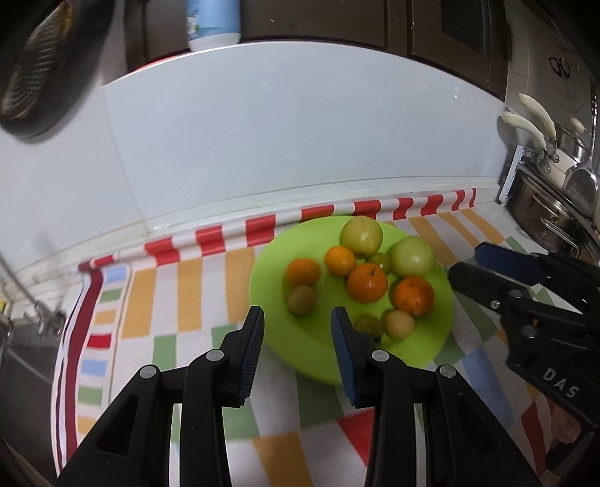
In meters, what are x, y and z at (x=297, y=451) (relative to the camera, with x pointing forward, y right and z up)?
(0.128, 0.000, -0.152)

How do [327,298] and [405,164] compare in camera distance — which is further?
[405,164]

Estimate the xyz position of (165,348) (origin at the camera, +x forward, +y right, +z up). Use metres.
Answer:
(0.192, -0.133, -0.095)

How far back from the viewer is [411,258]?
214 mm

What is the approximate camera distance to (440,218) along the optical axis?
0.339 metres

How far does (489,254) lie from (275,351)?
178 millimetres

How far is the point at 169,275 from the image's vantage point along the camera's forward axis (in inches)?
10.37

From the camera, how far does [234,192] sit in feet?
0.876

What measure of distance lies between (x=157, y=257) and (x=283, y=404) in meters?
0.240

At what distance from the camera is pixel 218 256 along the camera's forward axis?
28.5cm

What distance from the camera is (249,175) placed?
25.8 centimetres

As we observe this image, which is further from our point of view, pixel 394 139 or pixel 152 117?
pixel 394 139

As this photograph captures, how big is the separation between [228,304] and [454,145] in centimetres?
42.0

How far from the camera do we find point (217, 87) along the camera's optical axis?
17.7 centimetres

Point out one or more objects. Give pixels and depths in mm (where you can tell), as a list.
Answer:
- utensil rack (519, 163)
- striped cloth (180, 300): 235 mm
- green plate (269, 254): 258 mm
- brown fruit (302, 300): 210 mm

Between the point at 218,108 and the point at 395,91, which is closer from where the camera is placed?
the point at 218,108

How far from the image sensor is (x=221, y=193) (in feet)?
0.863

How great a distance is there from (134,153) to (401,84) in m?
0.332
